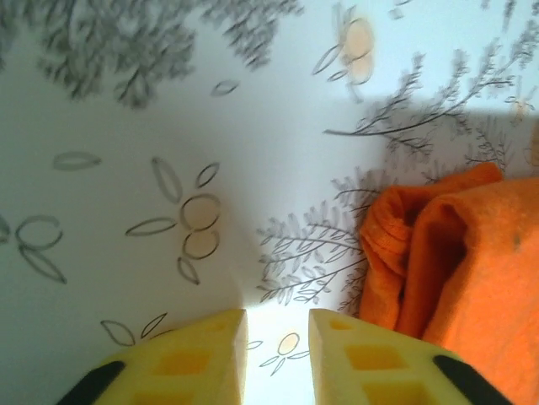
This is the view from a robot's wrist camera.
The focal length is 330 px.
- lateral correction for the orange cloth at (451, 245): Right
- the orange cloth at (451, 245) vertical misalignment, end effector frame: Up 2 cm
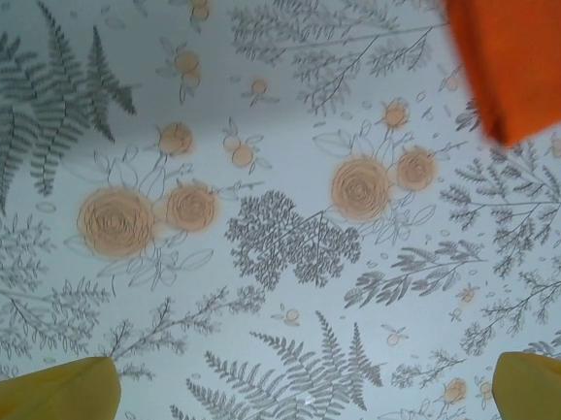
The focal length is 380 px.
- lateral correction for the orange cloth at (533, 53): Right
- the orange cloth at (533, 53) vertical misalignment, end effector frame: Up 7 cm
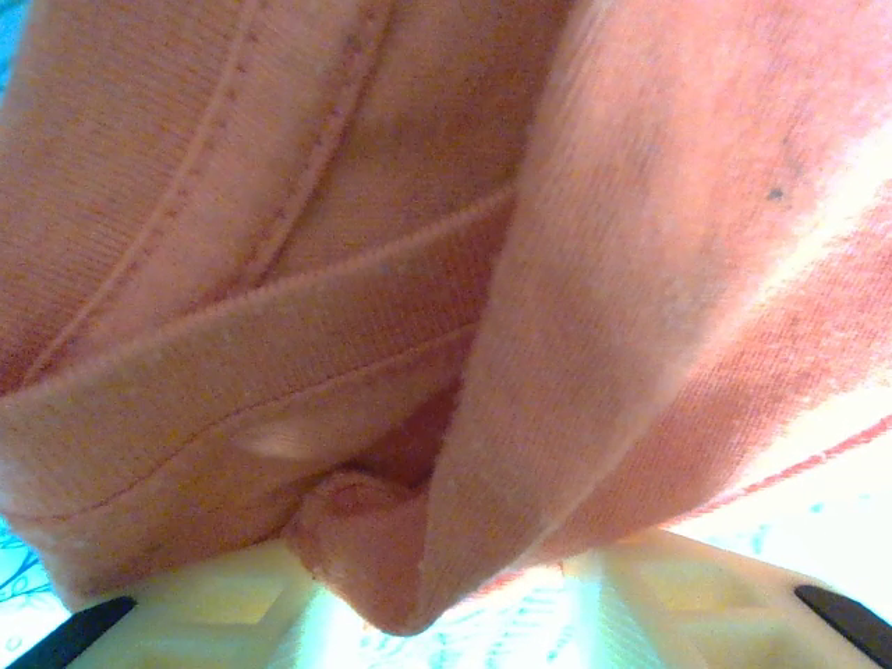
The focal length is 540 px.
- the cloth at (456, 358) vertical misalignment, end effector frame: Up 4 cm
